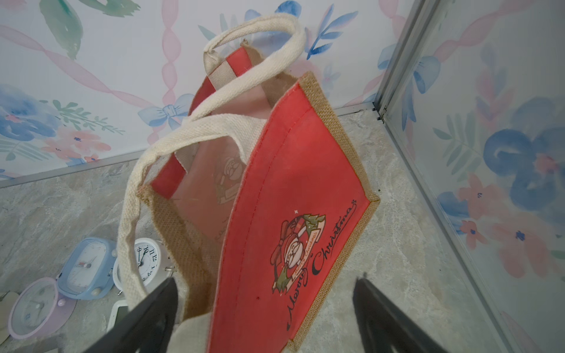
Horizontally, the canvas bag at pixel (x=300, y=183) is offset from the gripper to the right.
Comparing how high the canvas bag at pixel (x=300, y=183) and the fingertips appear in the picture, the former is higher.
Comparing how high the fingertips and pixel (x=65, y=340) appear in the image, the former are higher.
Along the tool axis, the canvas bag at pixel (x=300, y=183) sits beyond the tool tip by 12.0 cm.
